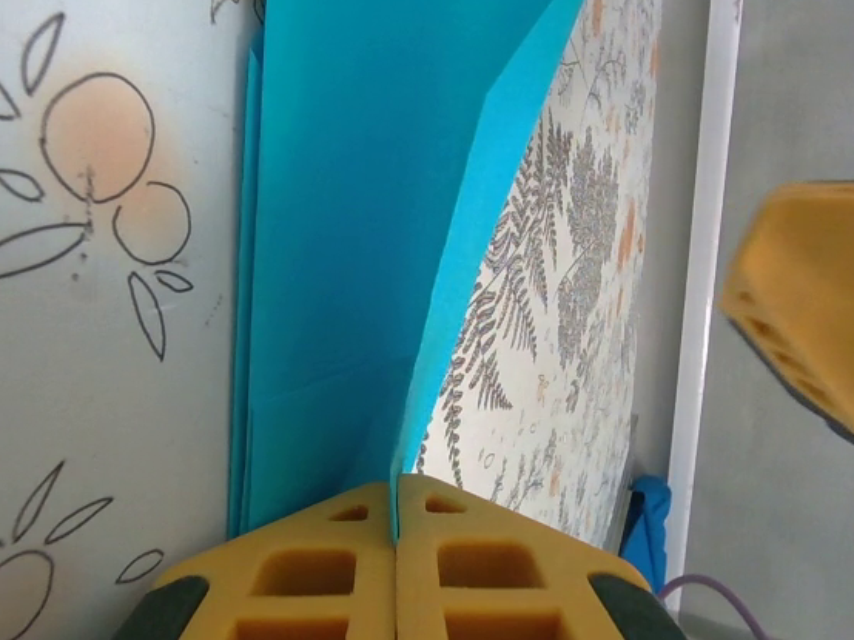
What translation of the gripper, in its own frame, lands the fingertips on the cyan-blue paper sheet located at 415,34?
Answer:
0.002 m right, 0.067 m up, 0.018 m forward
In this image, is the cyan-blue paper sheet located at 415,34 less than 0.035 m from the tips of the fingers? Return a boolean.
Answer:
False
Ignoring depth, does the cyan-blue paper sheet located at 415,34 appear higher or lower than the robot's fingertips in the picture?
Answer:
Higher
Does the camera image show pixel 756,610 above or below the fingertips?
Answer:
Below
